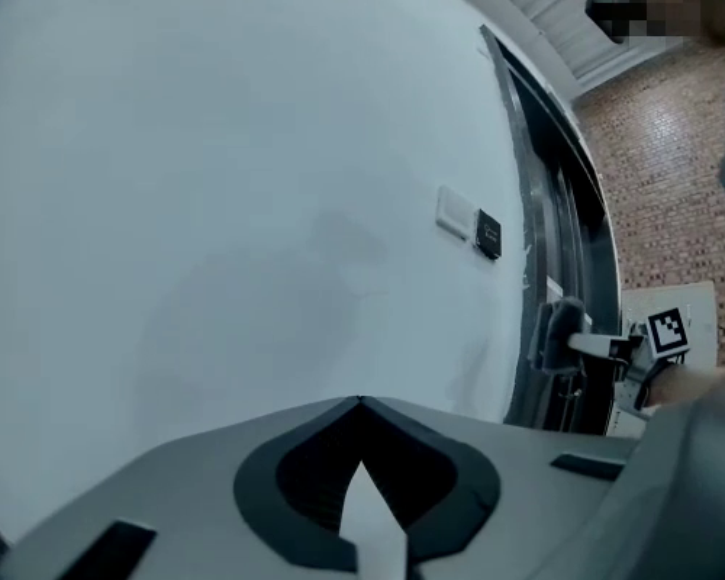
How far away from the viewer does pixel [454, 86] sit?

0.473 meters

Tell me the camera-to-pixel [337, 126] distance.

0.303 meters

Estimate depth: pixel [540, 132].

1.027 meters

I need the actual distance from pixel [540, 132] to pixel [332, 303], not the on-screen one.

1.817 meters

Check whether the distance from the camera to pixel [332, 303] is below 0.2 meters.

nope

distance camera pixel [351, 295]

0.293 meters

